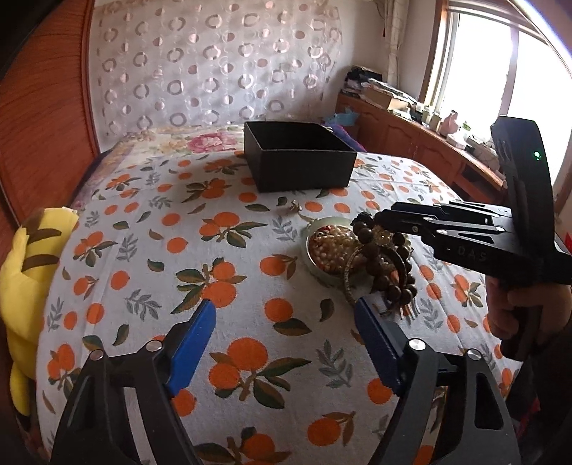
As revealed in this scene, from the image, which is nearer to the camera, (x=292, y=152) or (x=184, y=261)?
(x=184, y=261)

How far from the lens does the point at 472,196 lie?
92.7cm

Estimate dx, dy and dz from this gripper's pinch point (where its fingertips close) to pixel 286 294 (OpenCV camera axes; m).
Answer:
(0.001, 0.006, 0.042)

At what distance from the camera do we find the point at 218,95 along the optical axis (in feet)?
5.247

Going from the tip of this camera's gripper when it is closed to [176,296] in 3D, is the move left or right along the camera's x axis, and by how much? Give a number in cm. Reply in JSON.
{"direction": "left", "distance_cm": 8.7}

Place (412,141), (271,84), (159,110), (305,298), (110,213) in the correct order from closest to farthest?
(305,298), (110,213), (412,141), (159,110), (271,84)

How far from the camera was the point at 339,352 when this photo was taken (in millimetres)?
142

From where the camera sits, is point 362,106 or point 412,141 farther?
point 362,106

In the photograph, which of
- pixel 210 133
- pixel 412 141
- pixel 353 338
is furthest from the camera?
pixel 412 141

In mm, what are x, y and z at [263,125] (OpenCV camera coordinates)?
(-35, -188, 312)

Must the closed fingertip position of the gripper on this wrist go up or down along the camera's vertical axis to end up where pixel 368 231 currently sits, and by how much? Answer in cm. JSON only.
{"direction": "up", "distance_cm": 4.4}

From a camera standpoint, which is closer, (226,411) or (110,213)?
(226,411)

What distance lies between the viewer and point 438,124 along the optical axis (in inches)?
47.73

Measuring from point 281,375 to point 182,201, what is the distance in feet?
0.706

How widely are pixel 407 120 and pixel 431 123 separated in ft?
0.938

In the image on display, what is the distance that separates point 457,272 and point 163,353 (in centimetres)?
29.4

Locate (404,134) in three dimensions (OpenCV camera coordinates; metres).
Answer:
(0.885, -0.813, 1.322)

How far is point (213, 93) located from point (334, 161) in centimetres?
194.5

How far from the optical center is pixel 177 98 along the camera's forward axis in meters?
1.469

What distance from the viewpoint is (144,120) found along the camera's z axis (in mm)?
1479

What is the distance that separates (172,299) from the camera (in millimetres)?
155

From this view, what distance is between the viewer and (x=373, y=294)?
18.0cm

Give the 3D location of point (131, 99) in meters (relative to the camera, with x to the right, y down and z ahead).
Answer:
(-1.375, -1.289, 1.276)

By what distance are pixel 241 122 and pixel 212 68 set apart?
63.7cm

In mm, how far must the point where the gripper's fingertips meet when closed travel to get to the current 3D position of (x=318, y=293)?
53

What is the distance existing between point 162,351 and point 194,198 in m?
0.213

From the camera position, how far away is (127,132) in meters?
1.474
